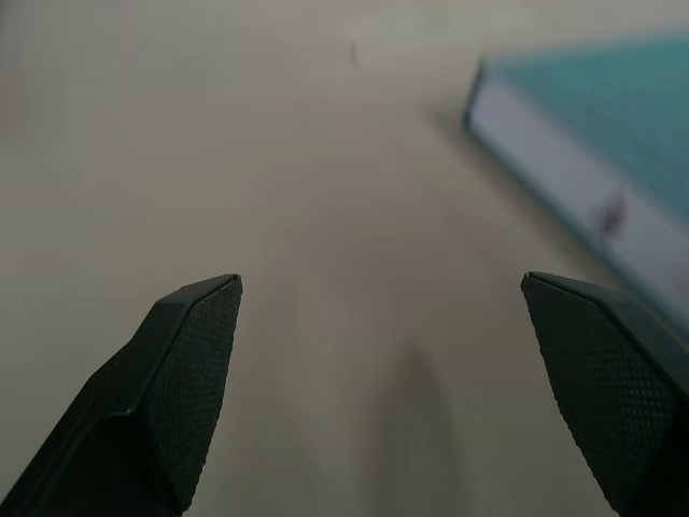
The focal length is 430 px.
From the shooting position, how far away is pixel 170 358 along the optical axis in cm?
6.5

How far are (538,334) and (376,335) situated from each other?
41 millimetres

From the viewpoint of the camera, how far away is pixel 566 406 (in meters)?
0.080

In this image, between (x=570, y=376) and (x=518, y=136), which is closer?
(x=570, y=376)

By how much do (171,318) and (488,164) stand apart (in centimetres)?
13.9

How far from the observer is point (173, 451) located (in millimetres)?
64

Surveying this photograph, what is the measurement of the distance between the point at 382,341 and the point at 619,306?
5.7cm

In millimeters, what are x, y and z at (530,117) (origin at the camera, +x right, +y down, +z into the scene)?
(72, -55, 163)

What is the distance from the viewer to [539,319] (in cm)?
9.1

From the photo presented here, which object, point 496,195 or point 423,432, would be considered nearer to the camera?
point 423,432

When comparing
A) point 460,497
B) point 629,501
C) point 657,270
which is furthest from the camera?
point 657,270

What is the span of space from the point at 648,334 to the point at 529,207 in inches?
3.78

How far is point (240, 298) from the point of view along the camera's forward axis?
100mm

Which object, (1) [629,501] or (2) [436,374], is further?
(2) [436,374]

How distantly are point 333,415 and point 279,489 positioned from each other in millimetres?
20

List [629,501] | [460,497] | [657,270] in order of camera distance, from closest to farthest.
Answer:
[629,501] → [460,497] → [657,270]

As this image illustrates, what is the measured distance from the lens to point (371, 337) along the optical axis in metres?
0.114

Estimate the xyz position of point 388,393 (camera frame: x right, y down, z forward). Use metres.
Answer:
(0.011, 0.033, 0.105)

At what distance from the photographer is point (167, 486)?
0.063 meters

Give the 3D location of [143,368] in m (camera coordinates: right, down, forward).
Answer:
(-0.029, 0.016, 0.061)

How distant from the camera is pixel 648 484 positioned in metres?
0.060

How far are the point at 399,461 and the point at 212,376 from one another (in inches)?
1.84

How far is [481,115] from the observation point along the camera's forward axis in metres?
0.183
